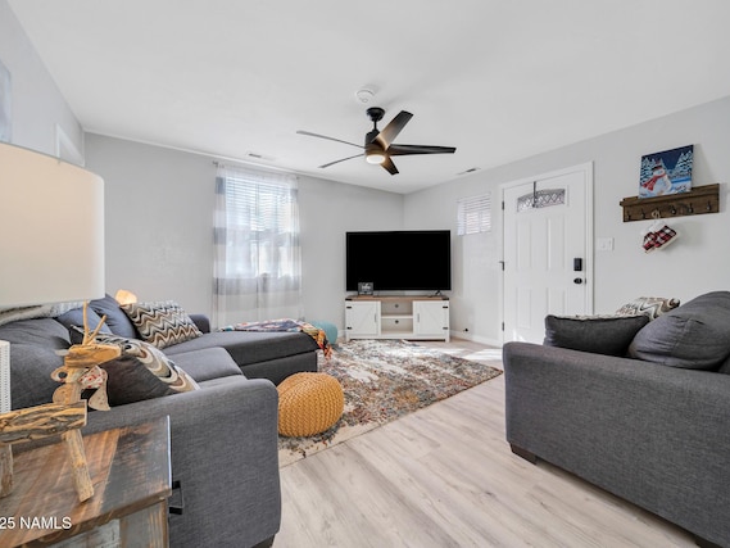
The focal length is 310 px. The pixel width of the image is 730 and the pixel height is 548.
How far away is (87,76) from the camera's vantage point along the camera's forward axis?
2.26 meters

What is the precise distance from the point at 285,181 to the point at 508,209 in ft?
9.74

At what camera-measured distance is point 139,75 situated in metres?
2.24

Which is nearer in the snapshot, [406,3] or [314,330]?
[406,3]

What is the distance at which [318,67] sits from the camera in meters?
2.08

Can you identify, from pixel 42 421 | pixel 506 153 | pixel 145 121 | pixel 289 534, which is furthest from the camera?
pixel 506 153

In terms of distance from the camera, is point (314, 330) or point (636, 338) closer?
point (636, 338)

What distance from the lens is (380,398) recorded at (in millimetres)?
2493

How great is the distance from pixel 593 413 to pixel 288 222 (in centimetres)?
384

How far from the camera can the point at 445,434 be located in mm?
1960

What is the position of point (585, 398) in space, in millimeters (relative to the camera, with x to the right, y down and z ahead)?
(1010, 568, 1386)

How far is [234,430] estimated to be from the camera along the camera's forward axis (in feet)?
3.50

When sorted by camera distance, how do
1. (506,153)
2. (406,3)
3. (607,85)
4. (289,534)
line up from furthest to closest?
(506,153) > (607,85) > (406,3) > (289,534)

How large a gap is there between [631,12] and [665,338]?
1.67 metres

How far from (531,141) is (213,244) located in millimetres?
3758

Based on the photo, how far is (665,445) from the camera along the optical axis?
1164mm

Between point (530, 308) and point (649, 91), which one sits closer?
point (649, 91)

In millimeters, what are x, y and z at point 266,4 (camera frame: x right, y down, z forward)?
(-493, -1361, 1611)

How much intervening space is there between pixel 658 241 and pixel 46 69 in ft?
15.9

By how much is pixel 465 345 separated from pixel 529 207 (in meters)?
1.96

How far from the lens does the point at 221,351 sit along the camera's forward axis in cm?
218

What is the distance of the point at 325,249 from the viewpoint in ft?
15.5

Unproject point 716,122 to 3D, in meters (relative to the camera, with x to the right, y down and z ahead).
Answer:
(2.82, -1.21, 2.39)
